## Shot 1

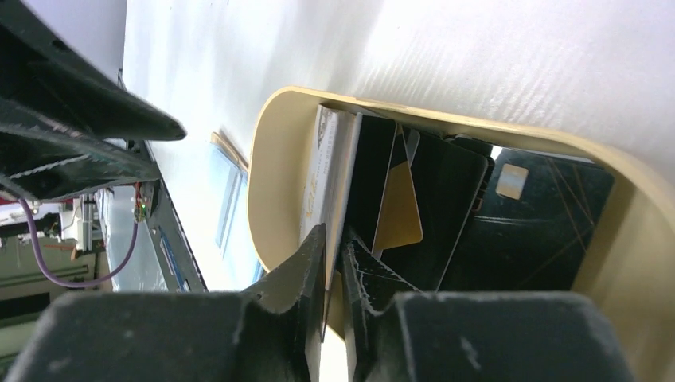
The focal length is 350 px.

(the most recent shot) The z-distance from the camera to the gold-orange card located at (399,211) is 152 mm.
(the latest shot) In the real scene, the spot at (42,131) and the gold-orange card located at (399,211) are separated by 184 mm, point to point.
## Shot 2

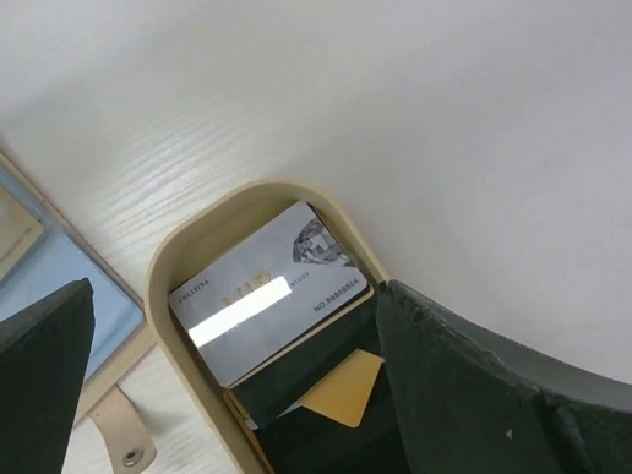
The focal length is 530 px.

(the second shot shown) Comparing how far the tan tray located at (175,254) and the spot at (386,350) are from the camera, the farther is the tan tray located at (175,254).
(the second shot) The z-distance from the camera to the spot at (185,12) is 291 mm.
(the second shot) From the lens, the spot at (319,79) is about 288 mm away.
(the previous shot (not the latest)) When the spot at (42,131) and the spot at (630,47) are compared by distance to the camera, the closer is the spot at (630,47).
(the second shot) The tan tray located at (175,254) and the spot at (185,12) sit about 141 mm from each other.
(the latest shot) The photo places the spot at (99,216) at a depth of 276 mm.
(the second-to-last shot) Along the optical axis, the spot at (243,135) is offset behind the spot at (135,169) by 107 mm.
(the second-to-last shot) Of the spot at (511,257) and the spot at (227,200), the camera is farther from the spot at (227,200).
